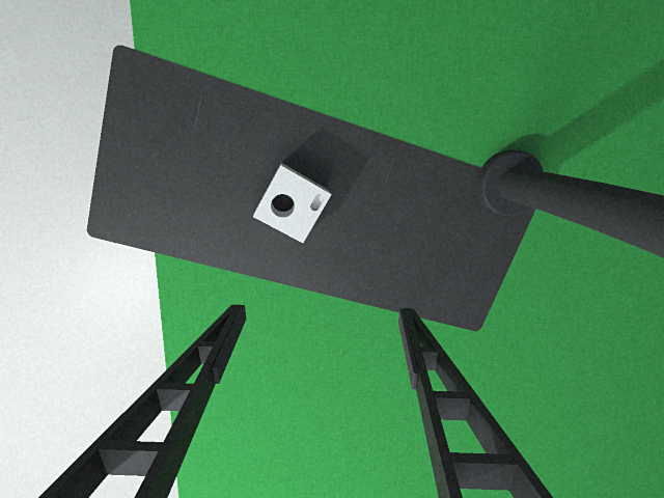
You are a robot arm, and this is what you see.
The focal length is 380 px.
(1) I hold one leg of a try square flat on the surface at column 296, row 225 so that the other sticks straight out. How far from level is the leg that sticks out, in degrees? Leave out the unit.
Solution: 90
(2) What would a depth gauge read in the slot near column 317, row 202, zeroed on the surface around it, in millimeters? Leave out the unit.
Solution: 8
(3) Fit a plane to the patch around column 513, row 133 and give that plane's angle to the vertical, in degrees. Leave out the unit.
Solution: 90
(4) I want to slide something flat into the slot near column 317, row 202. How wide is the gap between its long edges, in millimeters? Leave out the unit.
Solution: 12
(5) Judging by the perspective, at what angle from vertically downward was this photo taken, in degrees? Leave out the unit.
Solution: 18
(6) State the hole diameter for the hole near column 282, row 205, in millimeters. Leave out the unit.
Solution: 30
